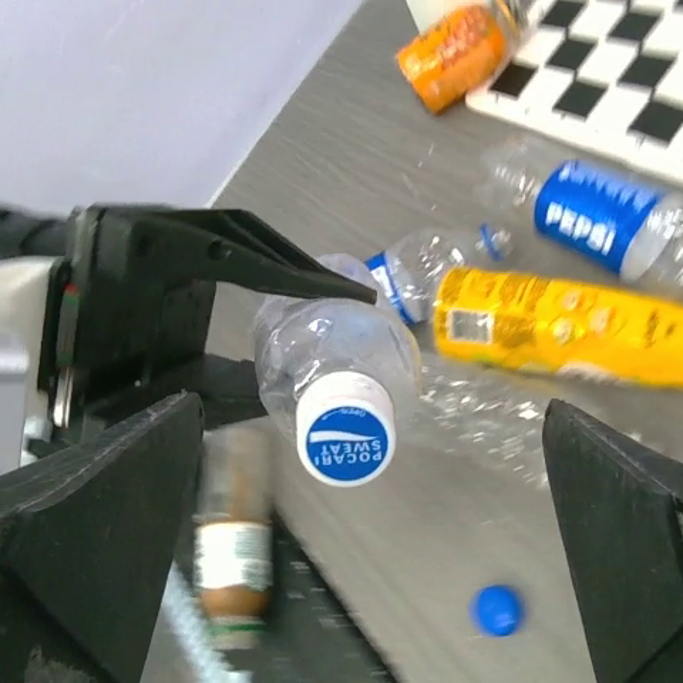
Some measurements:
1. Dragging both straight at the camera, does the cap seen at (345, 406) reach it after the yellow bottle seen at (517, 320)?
no
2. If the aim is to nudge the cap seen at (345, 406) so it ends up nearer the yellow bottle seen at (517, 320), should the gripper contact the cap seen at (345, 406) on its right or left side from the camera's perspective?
left
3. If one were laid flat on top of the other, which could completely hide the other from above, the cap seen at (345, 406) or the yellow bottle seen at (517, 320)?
the yellow bottle
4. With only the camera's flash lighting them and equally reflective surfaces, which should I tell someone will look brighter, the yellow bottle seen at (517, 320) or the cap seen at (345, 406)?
the cap
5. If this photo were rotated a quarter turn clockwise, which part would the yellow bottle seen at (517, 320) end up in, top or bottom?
bottom
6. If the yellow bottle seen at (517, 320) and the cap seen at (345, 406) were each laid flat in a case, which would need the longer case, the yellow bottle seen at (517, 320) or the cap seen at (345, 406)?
the yellow bottle
